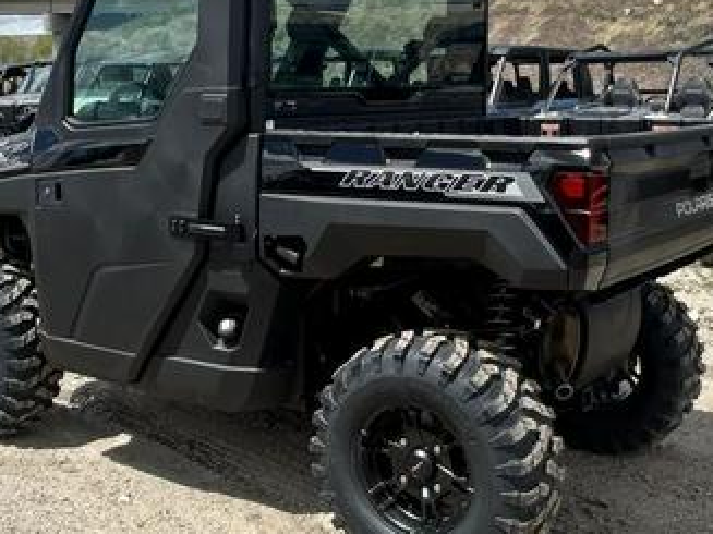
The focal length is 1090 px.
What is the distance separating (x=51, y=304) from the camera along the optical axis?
4.73m

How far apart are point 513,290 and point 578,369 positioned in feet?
1.66

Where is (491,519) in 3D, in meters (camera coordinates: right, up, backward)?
(0.43, -0.80, -3.48)

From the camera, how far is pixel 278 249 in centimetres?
398

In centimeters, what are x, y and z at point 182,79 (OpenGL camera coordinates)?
(-65, 70, -405)

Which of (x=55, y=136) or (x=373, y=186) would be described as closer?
(x=373, y=186)

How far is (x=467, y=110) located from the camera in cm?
517

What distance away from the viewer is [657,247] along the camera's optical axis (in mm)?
3722

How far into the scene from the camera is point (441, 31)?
4.95 m

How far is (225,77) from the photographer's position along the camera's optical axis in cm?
392

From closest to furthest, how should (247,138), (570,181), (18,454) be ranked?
(570,181) → (247,138) → (18,454)

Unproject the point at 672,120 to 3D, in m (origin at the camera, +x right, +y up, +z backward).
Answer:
(1.44, 0.67, -5.03)

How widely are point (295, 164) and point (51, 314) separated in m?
1.52

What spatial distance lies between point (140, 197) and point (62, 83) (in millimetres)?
722

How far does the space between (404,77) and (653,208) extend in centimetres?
152

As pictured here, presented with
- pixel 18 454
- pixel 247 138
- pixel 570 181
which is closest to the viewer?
pixel 570 181

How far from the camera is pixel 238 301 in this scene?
4.14 metres

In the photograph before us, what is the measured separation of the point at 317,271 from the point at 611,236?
1059 millimetres

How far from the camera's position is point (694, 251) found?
4.16 m

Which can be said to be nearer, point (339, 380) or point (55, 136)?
point (339, 380)

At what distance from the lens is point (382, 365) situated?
368 centimetres

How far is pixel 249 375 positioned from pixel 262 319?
223 millimetres
